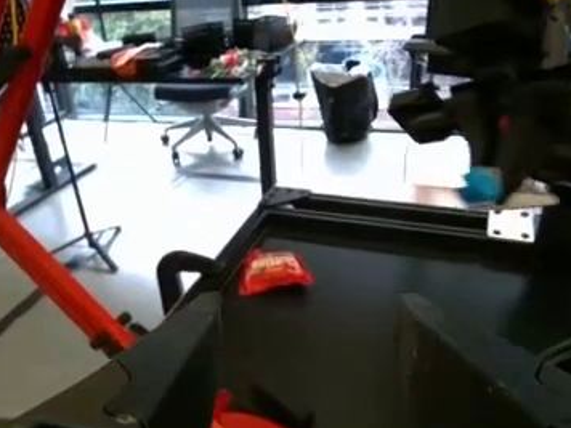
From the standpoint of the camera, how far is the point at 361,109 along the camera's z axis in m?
3.198

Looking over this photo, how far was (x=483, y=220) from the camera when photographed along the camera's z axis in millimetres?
671

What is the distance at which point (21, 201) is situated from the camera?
2.703m

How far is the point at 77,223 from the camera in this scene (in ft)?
8.243

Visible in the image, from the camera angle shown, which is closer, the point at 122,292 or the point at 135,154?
the point at 122,292

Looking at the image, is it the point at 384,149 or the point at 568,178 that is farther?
the point at 384,149

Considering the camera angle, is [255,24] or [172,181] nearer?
[255,24]

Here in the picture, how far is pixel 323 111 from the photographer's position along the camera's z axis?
10.714ft

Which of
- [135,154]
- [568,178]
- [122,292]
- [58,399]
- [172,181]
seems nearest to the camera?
[58,399]

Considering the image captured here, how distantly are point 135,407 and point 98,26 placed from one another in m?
3.899

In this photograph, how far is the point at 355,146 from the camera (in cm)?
319.1

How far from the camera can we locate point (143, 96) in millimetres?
3629

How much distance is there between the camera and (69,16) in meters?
2.476

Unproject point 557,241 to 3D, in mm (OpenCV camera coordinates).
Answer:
(305, 31, 610)

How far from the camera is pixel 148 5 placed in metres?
3.374

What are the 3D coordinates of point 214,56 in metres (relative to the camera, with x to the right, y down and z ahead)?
(-0.286, -0.617, 2.042)

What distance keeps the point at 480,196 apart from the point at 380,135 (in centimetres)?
304.3

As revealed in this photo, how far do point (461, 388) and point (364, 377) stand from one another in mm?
404

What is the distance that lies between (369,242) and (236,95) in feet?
8.763

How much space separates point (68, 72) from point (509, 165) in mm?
2047

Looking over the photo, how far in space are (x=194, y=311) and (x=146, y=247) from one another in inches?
90.32

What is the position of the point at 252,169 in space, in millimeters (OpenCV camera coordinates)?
(-200, -260, 3032)

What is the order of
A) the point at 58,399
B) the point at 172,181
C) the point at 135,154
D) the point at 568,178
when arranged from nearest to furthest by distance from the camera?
1. the point at 58,399
2. the point at 568,178
3. the point at 172,181
4. the point at 135,154
